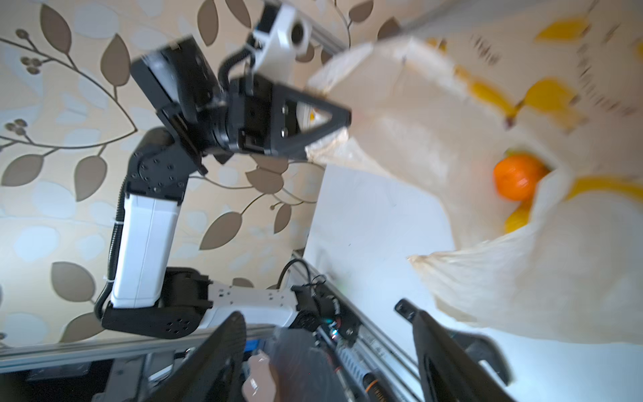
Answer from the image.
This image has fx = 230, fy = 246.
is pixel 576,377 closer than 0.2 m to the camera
No
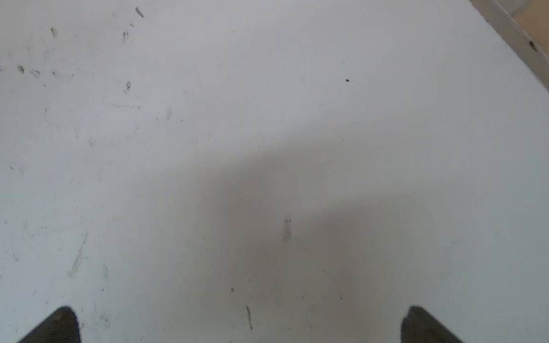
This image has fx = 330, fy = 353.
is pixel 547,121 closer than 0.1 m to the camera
No
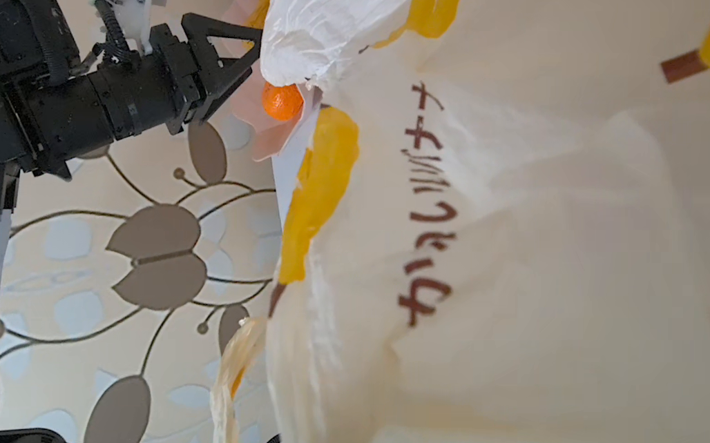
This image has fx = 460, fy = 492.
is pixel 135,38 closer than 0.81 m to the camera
Yes
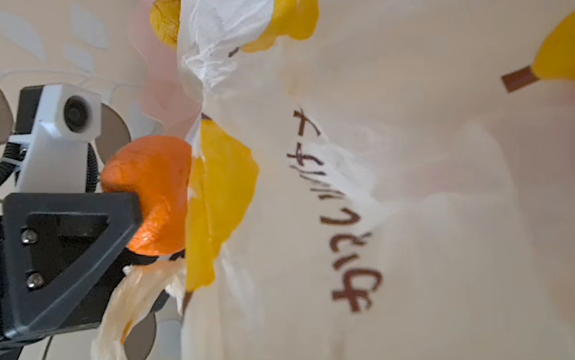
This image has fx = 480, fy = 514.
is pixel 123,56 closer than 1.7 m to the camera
Yes
